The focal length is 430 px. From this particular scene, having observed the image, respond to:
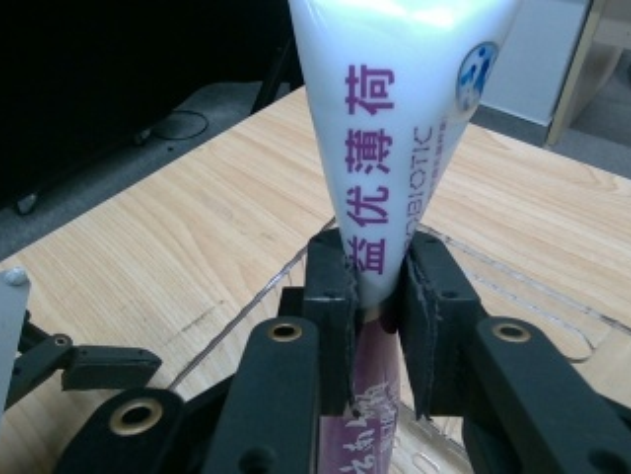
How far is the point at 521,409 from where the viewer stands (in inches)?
2.12

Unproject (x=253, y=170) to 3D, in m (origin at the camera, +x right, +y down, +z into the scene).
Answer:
(-0.050, -0.054, 0.352)

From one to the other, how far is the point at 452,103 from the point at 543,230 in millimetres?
250

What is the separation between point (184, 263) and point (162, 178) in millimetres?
103

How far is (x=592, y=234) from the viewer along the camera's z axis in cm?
27.3

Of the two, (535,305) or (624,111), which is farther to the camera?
(624,111)

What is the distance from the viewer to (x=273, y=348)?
0.218ft

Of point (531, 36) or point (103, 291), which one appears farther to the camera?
point (531, 36)

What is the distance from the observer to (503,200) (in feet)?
0.994

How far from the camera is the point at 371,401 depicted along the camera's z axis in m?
0.095

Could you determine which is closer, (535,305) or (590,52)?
(535,305)

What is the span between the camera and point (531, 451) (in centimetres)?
5.1

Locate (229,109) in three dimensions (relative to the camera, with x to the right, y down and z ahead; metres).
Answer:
(-0.321, -0.479, 1.629)

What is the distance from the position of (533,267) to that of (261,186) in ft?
0.662

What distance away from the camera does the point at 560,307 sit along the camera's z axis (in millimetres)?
239

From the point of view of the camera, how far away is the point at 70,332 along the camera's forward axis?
0.259 m

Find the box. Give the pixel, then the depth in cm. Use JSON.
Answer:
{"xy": [549, 305], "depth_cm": 24.1}

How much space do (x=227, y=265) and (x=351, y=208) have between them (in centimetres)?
21.2
